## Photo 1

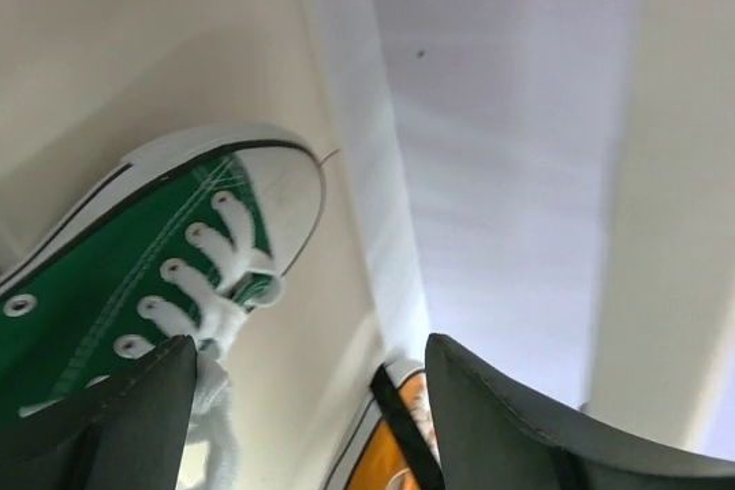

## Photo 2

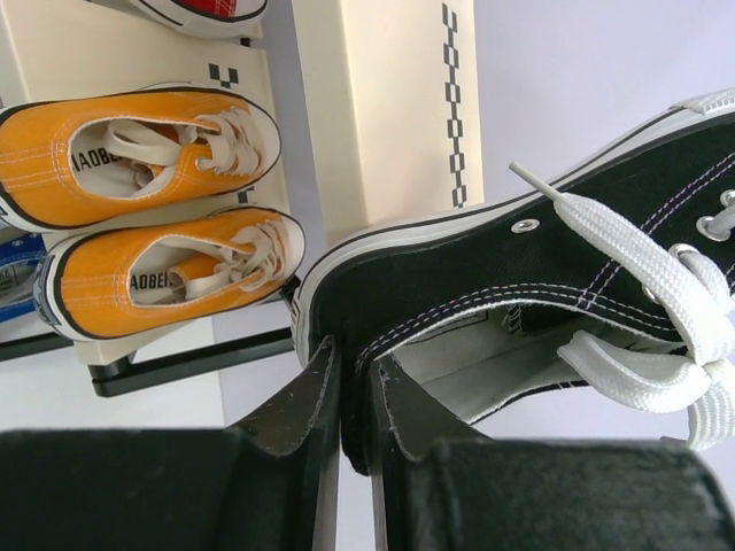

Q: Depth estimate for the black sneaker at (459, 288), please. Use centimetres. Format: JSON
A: {"result_cm": 13.2}
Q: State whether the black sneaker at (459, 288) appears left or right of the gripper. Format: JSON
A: {"result": "right"}
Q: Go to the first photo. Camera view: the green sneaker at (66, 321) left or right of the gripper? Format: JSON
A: {"result": "left"}
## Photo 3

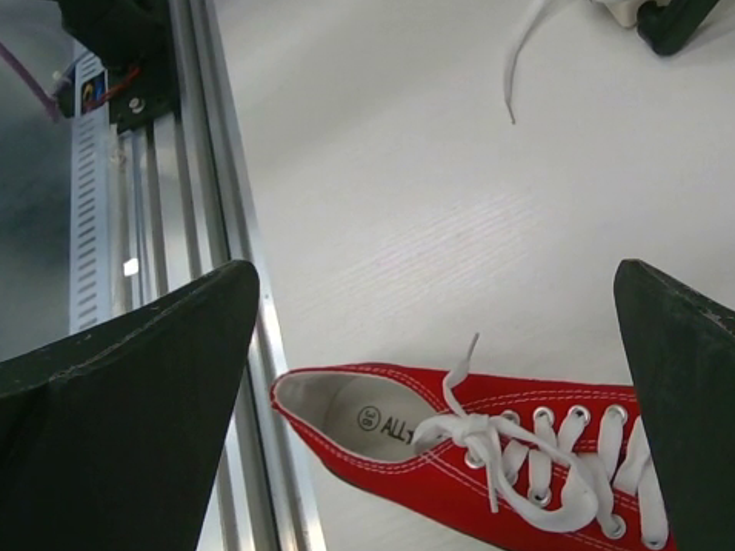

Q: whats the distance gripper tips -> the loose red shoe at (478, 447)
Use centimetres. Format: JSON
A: {"result_cm": 13.7}
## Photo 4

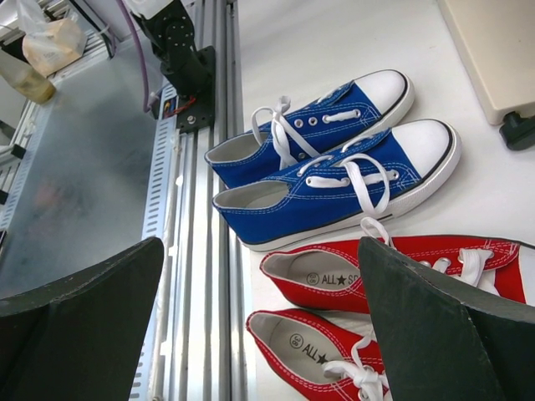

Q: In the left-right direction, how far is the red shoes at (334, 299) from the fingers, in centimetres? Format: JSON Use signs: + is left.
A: {"left_cm": -5.9}
